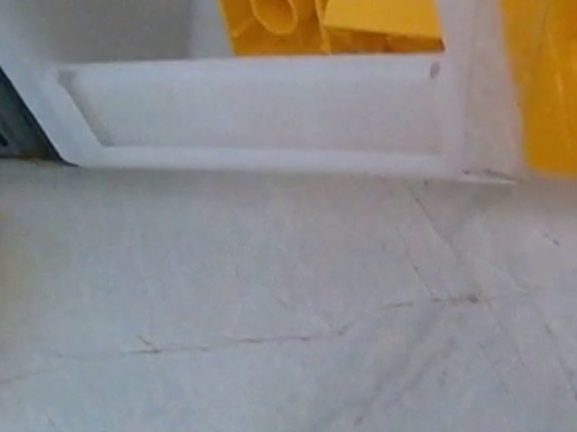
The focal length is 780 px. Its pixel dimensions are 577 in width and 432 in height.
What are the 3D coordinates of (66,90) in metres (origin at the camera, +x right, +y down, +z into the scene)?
(-0.051, -0.029, 0.192)

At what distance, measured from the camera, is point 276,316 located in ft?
0.687

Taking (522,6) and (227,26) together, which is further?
(227,26)

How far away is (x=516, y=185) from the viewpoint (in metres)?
0.179

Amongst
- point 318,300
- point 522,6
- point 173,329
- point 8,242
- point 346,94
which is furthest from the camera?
point 8,242

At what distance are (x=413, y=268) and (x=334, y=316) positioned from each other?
0.082ft

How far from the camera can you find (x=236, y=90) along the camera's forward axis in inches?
6.62

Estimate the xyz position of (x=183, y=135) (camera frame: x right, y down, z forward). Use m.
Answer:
(-0.023, -0.018, 0.181)

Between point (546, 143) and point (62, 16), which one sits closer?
point (546, 143)

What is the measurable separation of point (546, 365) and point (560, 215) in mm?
35

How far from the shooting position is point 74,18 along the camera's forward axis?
0.203 m

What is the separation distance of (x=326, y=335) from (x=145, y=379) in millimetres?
60

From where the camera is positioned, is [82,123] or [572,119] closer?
[572,119]

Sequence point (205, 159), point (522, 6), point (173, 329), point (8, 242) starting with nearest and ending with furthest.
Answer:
point (522, 6) → point (205, 159) → point (173, 329) → point (8, 242)

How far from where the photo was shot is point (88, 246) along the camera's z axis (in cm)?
24.7

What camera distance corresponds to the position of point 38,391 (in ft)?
0.822

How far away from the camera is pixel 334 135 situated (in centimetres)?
16.1

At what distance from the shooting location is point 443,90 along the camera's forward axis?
5.55 inches

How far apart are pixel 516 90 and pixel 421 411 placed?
0.285 feet

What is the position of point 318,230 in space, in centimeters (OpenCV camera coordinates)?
(0.8, 0.4, 20.6)

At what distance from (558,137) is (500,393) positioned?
6.9 centimetres

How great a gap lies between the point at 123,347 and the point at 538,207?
0.127 metres

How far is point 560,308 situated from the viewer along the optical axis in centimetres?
17.0
